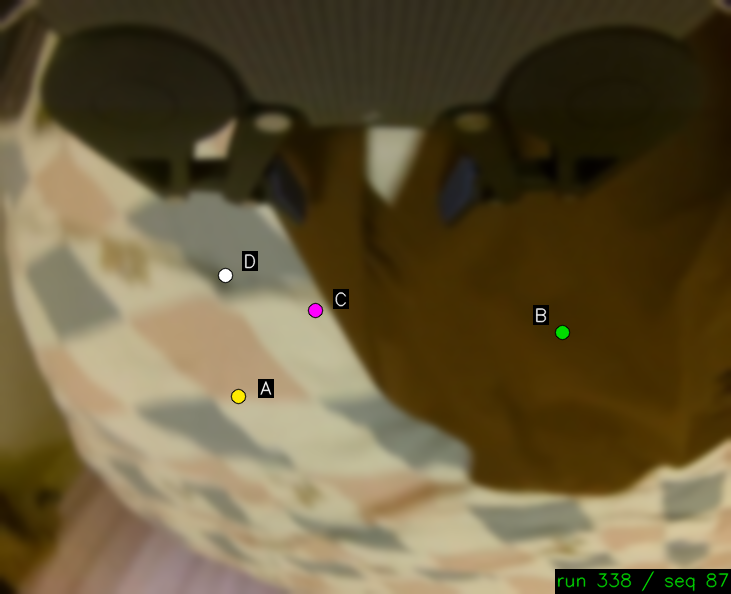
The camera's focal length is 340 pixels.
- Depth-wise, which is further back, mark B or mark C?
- mark C
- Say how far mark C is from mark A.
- 16.1 cm
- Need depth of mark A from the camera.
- 34.9 cm
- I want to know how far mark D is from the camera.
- 28.4 cm
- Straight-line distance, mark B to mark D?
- 27.4 cm
